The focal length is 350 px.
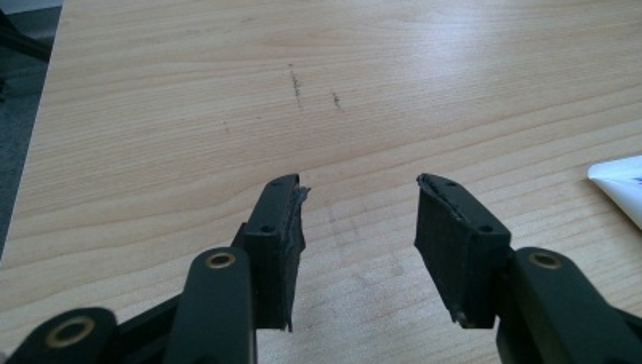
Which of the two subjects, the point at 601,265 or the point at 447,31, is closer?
the point at 601,265

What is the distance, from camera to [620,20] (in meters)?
0.233

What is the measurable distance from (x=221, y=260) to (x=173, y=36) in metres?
0.218

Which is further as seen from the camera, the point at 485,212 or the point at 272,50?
the point at 272,50

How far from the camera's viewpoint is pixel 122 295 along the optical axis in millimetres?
145

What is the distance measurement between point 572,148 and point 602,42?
100mm

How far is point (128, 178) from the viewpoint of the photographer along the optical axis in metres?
0.176

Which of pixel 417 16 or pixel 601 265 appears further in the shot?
pixel 417 16

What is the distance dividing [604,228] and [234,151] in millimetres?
179

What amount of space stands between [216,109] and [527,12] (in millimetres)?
223

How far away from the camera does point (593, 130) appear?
183 mm

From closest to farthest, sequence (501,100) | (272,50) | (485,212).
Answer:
(485,212) → (501,100) → (272,50)

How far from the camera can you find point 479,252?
7.3 cm

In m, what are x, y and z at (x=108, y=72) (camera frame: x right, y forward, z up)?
(-0.135, 0.221, 0.069)

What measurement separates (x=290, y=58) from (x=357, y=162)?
91mm

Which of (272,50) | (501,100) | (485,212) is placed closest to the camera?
(485,212)

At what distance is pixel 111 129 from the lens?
0.639 feet

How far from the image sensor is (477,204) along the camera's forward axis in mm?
83

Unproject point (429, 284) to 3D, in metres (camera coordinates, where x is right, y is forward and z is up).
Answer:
(0.045, 0.142, -0.042)

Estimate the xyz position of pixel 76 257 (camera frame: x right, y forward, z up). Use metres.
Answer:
(-0.109, 0.155, -0.034)

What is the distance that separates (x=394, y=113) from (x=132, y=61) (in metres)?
0.172

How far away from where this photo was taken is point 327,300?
0.461ft

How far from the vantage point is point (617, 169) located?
160 mm
